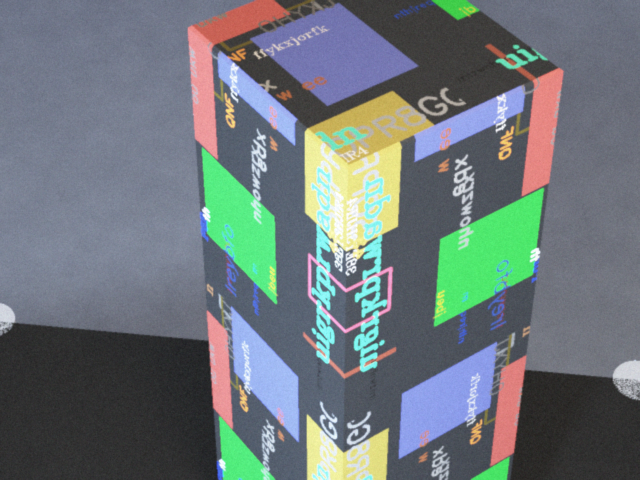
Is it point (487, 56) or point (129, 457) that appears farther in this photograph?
point (129, 457)

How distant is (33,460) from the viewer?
56.1cm

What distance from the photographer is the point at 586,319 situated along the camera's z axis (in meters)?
2.124

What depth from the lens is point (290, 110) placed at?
1.240 feet

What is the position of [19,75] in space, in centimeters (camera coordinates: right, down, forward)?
(-48.0, -26.3, 252.4)

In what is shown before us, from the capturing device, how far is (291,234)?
40.2cm

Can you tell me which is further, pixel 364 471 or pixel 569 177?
pixel 569 177

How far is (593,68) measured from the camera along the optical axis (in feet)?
8.330

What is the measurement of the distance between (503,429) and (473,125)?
0.425ft

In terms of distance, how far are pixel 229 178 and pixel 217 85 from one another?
1.14 inches

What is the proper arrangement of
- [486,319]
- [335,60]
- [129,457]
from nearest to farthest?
[335,60] < [486,319] < [129,457]

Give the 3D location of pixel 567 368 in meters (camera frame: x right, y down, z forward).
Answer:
(0.323, 0.167, 2.058)

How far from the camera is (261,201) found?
0.409 metres

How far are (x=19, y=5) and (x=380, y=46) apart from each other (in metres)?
2.357

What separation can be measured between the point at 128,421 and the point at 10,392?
0.047 metres

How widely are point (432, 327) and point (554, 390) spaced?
0.177 meters

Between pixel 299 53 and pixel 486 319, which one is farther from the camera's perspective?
pixel 486 319

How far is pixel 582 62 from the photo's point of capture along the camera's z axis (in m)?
2.551

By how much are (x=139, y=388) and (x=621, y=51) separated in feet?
6.873

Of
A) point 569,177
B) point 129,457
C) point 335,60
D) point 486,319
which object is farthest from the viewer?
point 569,177

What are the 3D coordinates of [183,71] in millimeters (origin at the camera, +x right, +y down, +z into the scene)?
(-219, -270, 2532)

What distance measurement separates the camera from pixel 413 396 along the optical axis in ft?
1.430

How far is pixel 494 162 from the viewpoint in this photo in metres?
0.395
